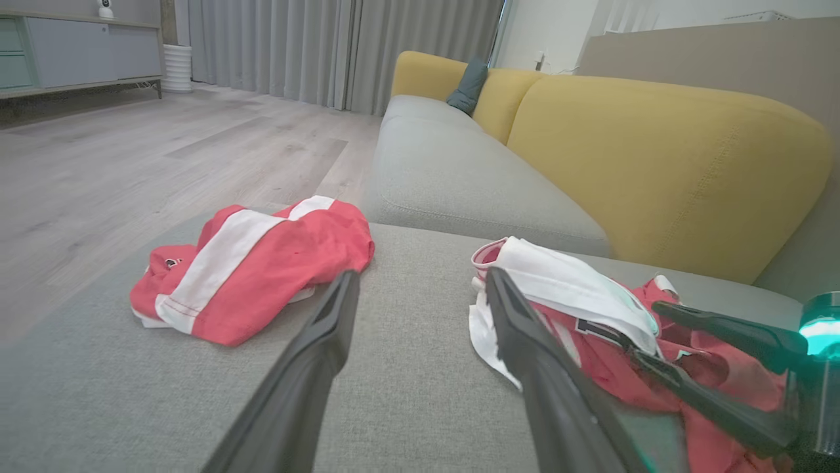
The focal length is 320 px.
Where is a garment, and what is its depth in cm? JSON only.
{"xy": [217, 286], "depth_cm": 24.9}
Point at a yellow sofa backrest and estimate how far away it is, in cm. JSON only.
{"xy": [692, 165], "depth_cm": 60.0}
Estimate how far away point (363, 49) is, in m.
3.221
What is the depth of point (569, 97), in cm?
109.4
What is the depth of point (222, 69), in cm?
324.1
